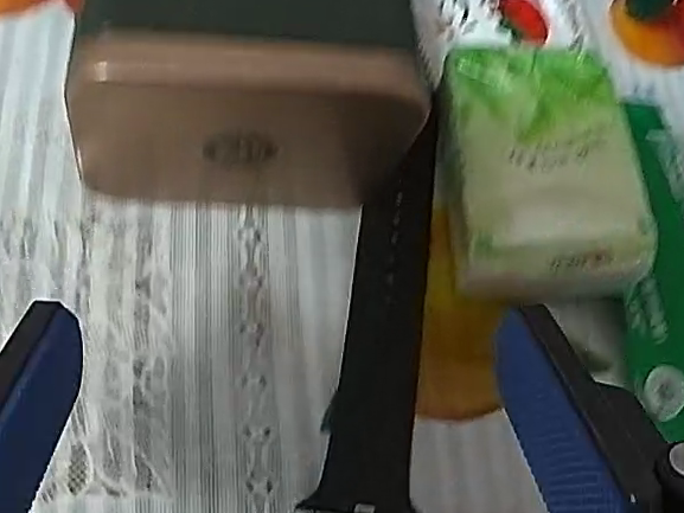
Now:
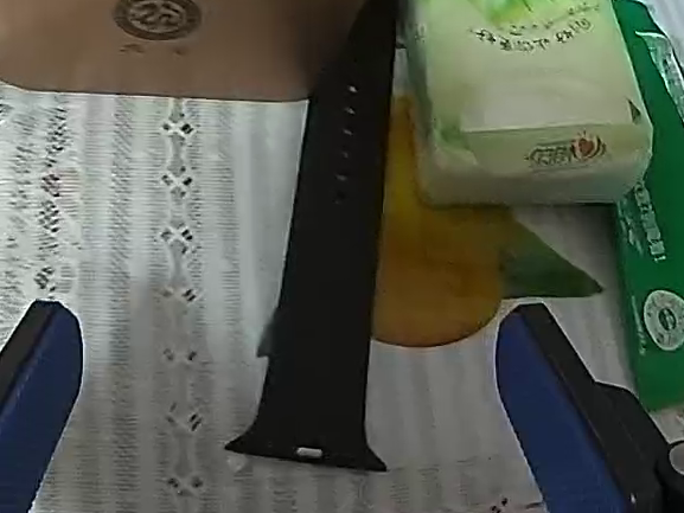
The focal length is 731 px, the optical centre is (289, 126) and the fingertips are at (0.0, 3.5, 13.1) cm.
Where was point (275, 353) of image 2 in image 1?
[336, 427]
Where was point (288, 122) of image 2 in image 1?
[345, 228]
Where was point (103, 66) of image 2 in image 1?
[185, 181]
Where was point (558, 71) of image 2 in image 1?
[576, 188]
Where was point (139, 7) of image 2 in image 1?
[225, 145]
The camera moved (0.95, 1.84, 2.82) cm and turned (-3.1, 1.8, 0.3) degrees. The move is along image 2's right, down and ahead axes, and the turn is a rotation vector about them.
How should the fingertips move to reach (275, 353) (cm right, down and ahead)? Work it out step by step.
Match in image 1: (336, 427)
Lens distortion: too large to triangulate
Depth ≈ 14.8 cm
Right of the camera = (x - centre x) * depth / focal length = (275 - 289) * 14.8 / 731 = -0.3 cm
Down from the camera = (y - centre y) * depth / focal length = (353 - 126) * 14.8 / 731 = 4.6 cm
Offset = (right, down, depth) - fingertips = (-0.3, 4.6, 14.8) - (0.0, 3.5, 13.1) = (-0.3, 1.1, 1.7) cm
Between the fingers? maybe
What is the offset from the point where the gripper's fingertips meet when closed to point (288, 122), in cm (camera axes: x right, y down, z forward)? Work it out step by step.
Match in image 1: (345, 228)
Lens distortion: small
With the camera's turn undone = (345, 228) rotated by (3.1, -1.8, -0.3) degrees = (322, 188)
Parallax in y = 188 - 122 = 66 px
Pixels from centre = 188 - 126 = 62 px
Depth = (focal length * move down - pixels from centre * move ahead) / parallax = (731 * 1.84 - 62 * 2.82) / 66 = (1345.04 - 174.84) / 66 = 1170.2 / 66 = 17.7 cm
Right of the camera = (x - centre x) * depth / focal length = (288 - 289) * 17.7 / 731 = 0.0 cm
Down from the camera = (y - centre y) * depth / focal length = (122 - 126) * 17.7 / 731 = -0.1 cm
Offset = (right, down, depth) - fingertips = (0.0, -0.1, 17.7) - (0.0, 3.5, 13.1) = (0.0, -3.6, 4.6) cm
Between the fingers? no
